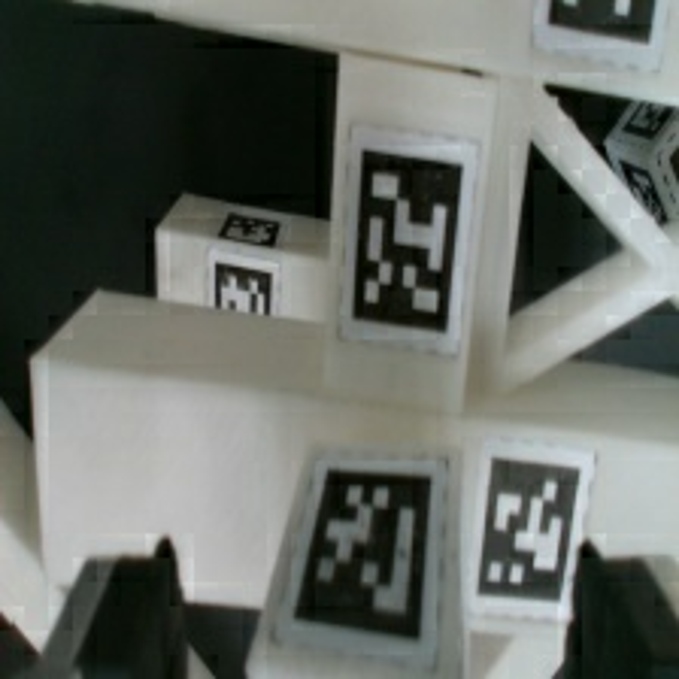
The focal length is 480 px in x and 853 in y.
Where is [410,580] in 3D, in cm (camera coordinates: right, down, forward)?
(1.0, 2.1, 7.4)

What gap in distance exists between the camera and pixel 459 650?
67 millimetres

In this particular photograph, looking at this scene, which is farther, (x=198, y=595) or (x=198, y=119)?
(x=198, y=119)

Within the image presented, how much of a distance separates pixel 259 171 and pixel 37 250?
3.72 inches

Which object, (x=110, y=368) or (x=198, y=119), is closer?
(x=110, y=368)

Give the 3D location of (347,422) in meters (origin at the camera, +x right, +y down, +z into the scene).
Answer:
(0.001, 0.011, 0.103)

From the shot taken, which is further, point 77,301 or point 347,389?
point 77,301

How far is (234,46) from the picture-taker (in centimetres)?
18.7

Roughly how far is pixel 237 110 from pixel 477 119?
0.124 metres

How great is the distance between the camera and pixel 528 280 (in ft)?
0.672

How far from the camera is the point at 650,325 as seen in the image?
0.688ft

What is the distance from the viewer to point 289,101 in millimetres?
191

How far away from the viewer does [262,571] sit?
4.30 inches

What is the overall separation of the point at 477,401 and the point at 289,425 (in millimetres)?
41

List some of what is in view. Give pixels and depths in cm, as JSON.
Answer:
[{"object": "X-braced panel", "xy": [589, 307], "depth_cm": 10.6}, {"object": "long white block", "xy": [183, 380], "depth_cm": 10.3}, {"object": "small cube", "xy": [237, 259], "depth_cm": 16.9}]

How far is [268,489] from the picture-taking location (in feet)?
0.349

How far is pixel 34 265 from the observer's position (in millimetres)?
201
